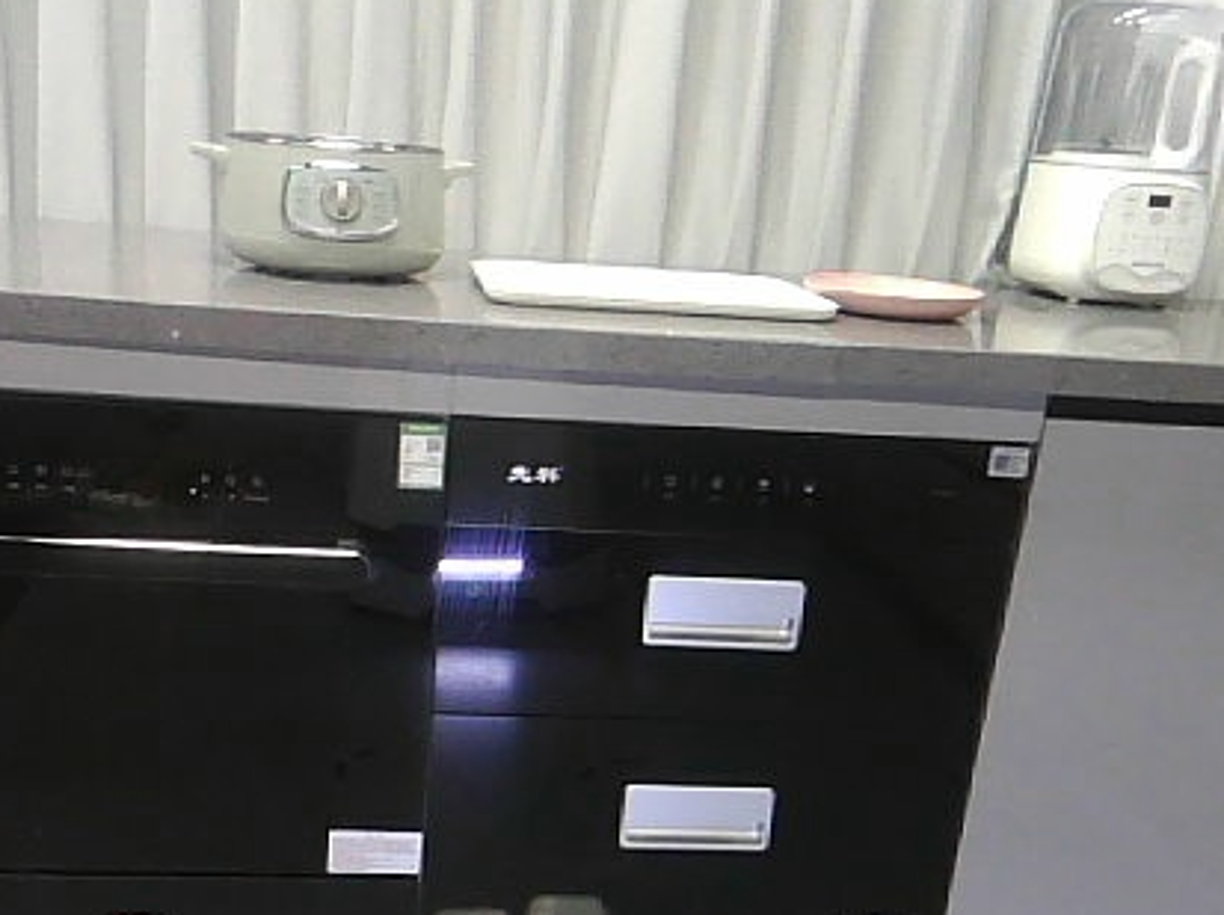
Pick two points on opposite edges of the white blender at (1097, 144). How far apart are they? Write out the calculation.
Real size ≈ 22.0 cm
Endpoints: (1035, 134), (1213, 163)
Size in the image = √((1213 − 1035)² + (163 − 134)²) = 180 px
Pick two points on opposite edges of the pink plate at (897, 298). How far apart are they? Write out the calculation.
Real size ≈ 18.6 cm
Endpoints: (806, 289), (980, 307)
Size in the image = √((980 − 806)² + (307 − 289)²) = 175 px
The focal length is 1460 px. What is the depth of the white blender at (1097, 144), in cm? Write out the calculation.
Depth = focal length × real size / size in the image = 1460 × 22.0 / 180 = 178.4 cm
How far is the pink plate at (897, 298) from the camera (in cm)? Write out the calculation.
Depth = focal length × real size / size in the image = 1460 × 18.6 / 175 = 155.2 cm
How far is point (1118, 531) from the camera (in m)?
1.492
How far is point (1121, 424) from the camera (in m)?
1.451
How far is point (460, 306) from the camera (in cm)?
145.3
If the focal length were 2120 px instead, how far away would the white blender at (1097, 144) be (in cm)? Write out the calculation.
Depth = focal length × real size / size in the image = 2120 × 22.0 / 180 = 259.1 cm
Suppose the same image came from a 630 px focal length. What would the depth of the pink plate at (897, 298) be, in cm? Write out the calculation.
Depth = focal length × real size / size in the image = 630 × 18.6 / 175 = 67.0 cm
